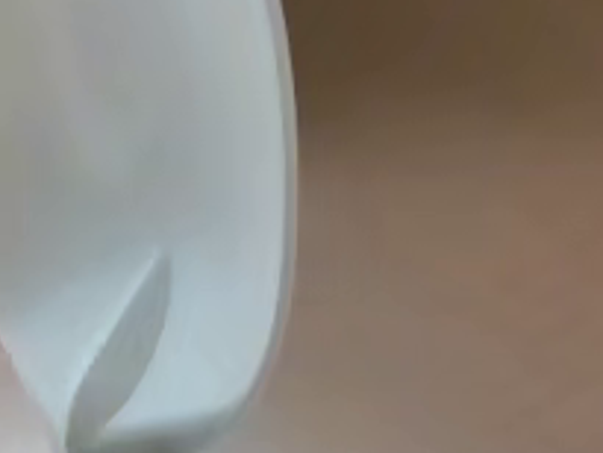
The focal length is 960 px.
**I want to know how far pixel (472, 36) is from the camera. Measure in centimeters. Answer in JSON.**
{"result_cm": 17.9}

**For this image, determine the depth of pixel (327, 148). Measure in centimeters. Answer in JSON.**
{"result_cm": 17.9}

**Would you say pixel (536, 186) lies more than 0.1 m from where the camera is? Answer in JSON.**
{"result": true}

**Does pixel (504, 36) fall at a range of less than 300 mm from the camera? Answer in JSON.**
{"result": true}

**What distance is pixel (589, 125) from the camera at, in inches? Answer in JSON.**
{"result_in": 7.2}

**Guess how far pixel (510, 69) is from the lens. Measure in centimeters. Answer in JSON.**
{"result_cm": 18.1}

